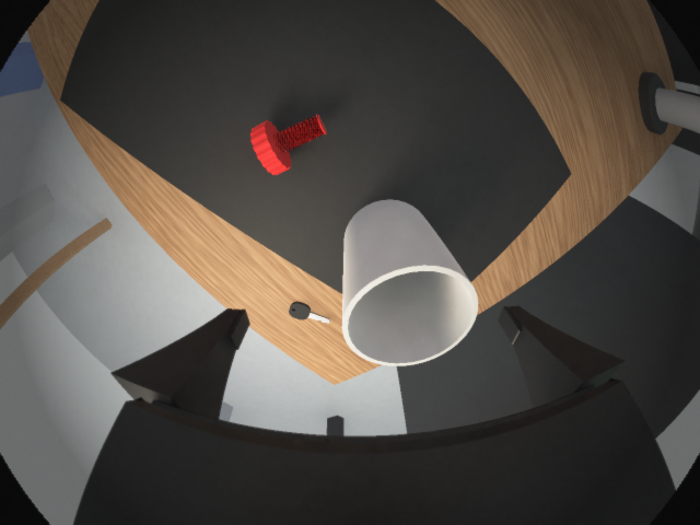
The image puts the key at (305, 312) at a depth of 9.9 inches.
The image puts the mug at (406, 301) at a depth of 7.7 inches.
The image puts the bolt at (282, 142) at a depth of 5.7 inches.
The image puts the point at (403, 177) at a depth of 7.2 inches.
